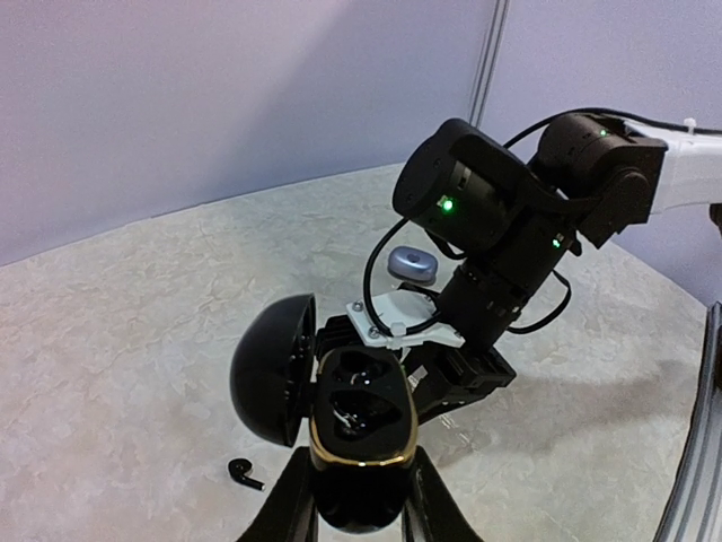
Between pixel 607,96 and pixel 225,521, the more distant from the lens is pixel 607,96.
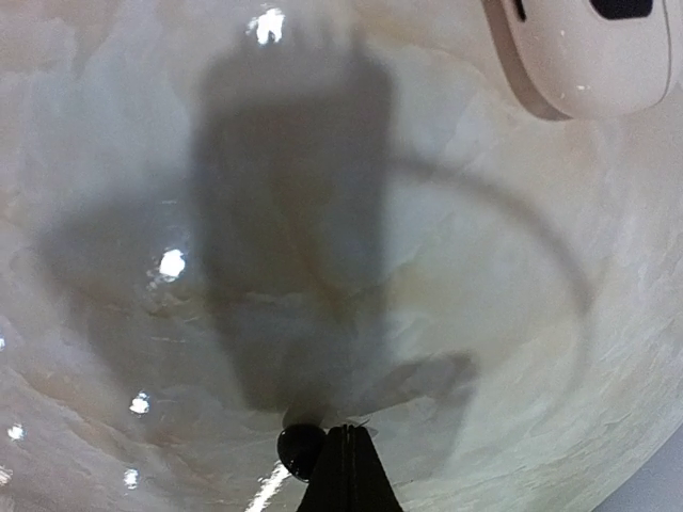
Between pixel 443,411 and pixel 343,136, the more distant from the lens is pixel 443,411.
